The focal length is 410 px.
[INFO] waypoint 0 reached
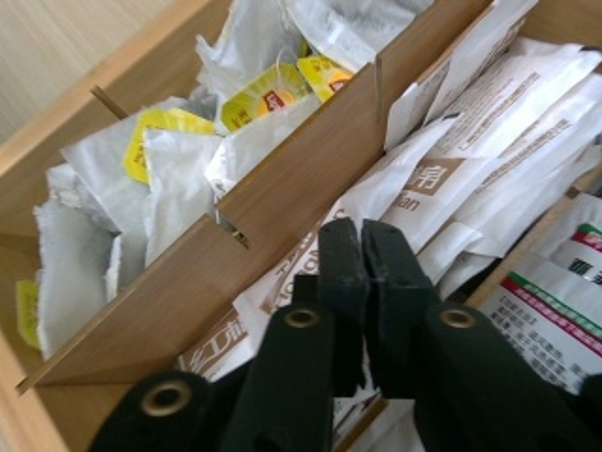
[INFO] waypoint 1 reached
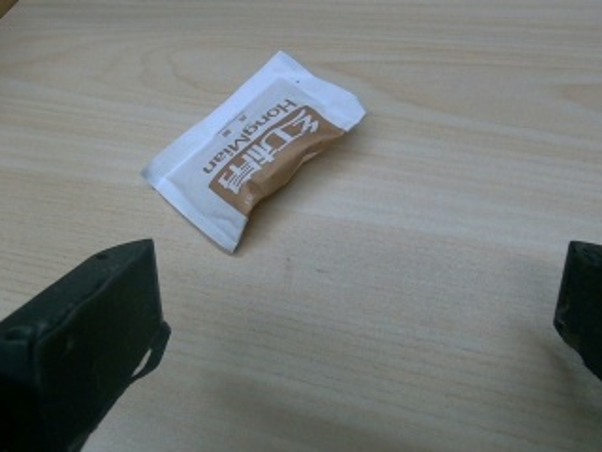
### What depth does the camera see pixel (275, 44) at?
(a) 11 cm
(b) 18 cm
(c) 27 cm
(b)

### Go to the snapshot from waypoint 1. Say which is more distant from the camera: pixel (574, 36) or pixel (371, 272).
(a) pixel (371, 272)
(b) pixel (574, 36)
(b)

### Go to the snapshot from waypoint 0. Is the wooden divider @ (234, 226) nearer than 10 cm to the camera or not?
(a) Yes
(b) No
(b)

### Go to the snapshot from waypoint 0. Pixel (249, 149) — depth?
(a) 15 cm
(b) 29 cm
(a)

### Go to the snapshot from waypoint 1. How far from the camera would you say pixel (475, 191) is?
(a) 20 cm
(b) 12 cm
(b)

